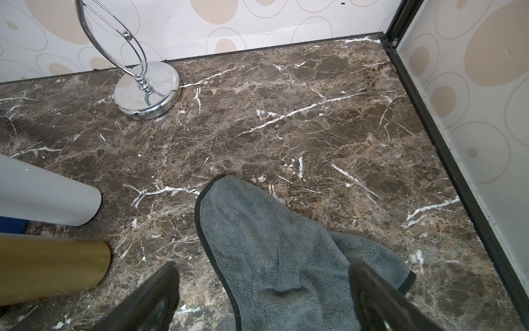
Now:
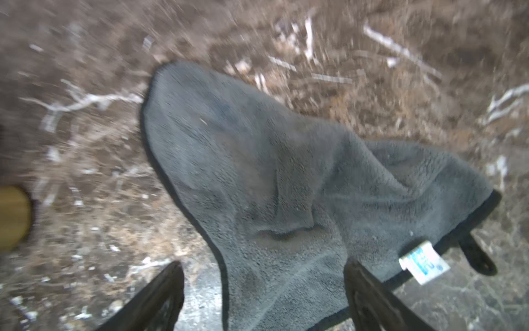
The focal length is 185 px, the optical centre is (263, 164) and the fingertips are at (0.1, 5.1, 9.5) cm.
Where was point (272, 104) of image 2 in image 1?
[278, 205]
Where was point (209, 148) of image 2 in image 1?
[239, 229]
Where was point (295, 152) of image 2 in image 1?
[290, 237]
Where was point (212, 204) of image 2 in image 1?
[235, 267]
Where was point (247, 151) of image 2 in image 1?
[261, 232]
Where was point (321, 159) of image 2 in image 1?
[305, 243]
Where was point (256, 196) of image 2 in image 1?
[265, 263]
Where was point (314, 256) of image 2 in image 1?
[300, 308]
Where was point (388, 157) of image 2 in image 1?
[346, 244]
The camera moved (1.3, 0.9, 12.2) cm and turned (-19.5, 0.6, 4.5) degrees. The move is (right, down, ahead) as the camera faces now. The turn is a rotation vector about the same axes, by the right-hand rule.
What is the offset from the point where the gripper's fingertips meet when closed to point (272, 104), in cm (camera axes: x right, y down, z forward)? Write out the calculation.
In image 1: (278, 205)
Lens distortion: small, but non-square pixels can throw off triangulation
Depth by eye ≈ 16.8 cm
Right of the camera ≈ 0.8 cm
Down from the camera ≈ -5.0 cm
From the fingertips = (right, down, depth) - fingertips = (0.8, -5.0, 16.8) - (0.1, 5.1, 9.5) = (0.7, -10.1, 7.3) cm
Between the fingers? no
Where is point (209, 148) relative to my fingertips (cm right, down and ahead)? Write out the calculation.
In image 1: (239, 229)
Lens distortion: small
Corrected for the turn = (239, 229) rotated by (19.5, -0.6, -4.5) degrees = (241, 165)
Shift in x = 241 - 209 = 32 px
Pixels from centre = 241 - 263 = -22 px
Depth = (focal length × move right - pixels from centre × move ahead) / shift = (185 × 1.3 - (-22) × 12.2) / 32 = (240.5 - (-268.4)) / 32 = 508.9 / 32 = 15.9 cm
Right of the camera = (x - centre x) × depth / focal length = (209 - 263) × 15.9 / 185 = -4.6 cm
Down from the camera = (y - centre y) × depth / focal length = (148 - 164) × 15.9 / 185 = -1.4 cm
From the fingertips = (right, down, depth) - fingertips = (-4.6, -1.4, 15.9) - (0.1, 5.1, 9.5) = (-4.7, -6.5, 6.4) cm
Between the fingers? no
